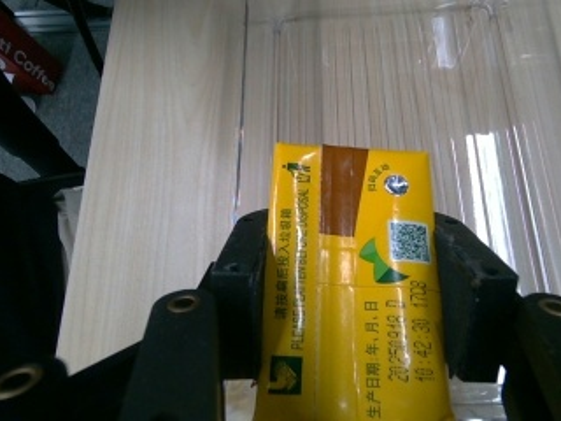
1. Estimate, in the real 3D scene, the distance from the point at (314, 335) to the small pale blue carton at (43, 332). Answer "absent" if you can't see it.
absent
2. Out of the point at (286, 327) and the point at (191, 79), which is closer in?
The point at (286, 327).
